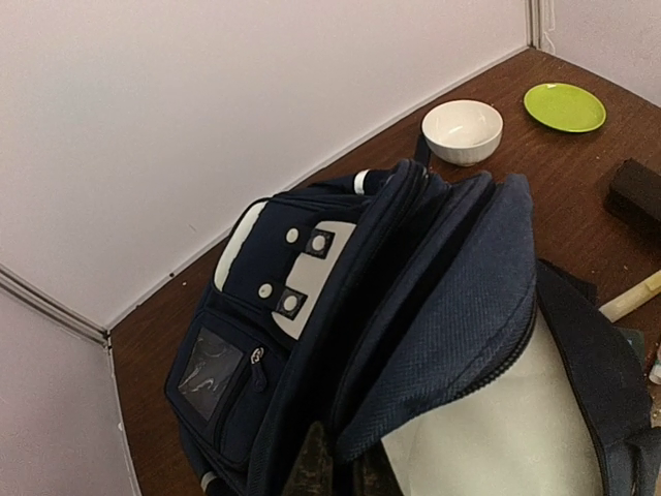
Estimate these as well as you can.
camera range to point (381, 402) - 7 centimeters
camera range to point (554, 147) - 46 centimeters
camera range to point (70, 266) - 48 centimeters
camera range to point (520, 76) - 59 centimeters
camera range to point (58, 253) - 45 centimeters
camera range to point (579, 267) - 35 centimeters
